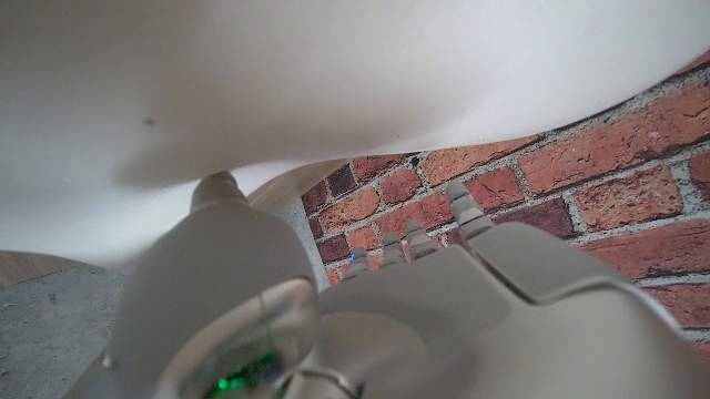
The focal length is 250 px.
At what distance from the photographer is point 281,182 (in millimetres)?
497

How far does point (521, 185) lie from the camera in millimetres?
385

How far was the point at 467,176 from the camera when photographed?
429 mm

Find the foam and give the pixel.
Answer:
(333,78)

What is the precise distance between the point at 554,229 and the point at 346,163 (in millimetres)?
398

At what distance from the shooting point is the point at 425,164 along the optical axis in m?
0.469

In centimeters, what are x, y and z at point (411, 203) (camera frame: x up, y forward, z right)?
(0.5, 50.3, 12.5)

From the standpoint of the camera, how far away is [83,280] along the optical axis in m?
0.435

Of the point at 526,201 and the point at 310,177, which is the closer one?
the point at 526,201

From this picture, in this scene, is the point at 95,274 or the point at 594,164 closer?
the point at 594,164

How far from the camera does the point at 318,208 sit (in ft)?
2.191

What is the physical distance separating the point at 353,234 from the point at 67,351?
1.746 feet

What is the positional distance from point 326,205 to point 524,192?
423mm

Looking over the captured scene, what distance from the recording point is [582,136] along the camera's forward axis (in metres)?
0.331

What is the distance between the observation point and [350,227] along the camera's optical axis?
24.09 inches

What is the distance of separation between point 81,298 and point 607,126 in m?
0.835

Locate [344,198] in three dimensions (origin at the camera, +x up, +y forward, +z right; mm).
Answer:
(16, 605, -13)

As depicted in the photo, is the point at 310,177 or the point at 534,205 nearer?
the point at 534,205
